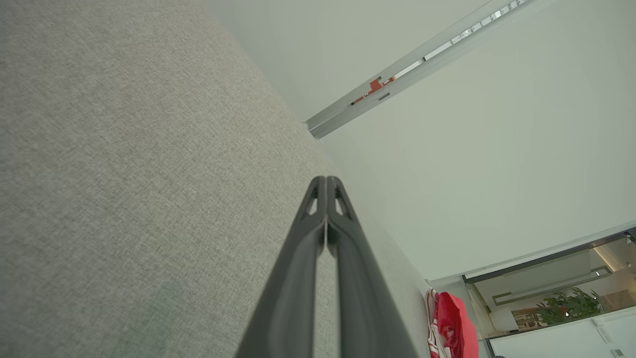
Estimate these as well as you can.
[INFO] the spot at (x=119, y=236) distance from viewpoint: 0.14 m
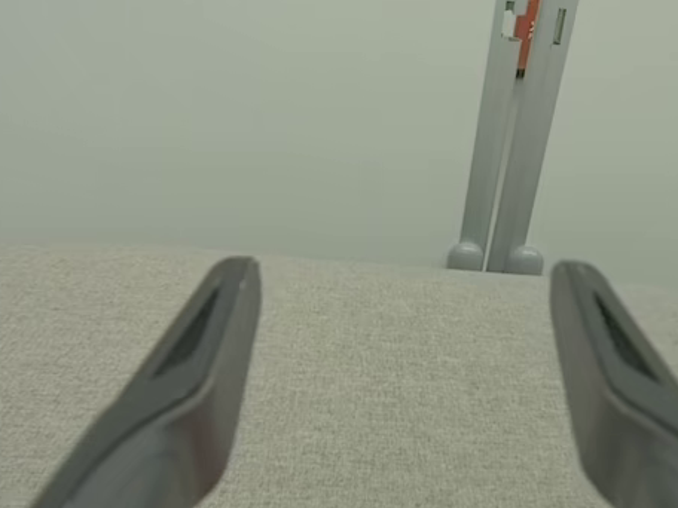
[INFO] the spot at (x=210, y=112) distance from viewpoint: 0.76 m
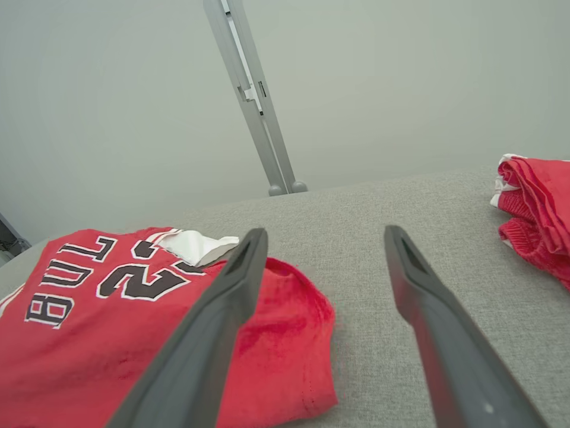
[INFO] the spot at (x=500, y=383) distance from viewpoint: 0.05 m
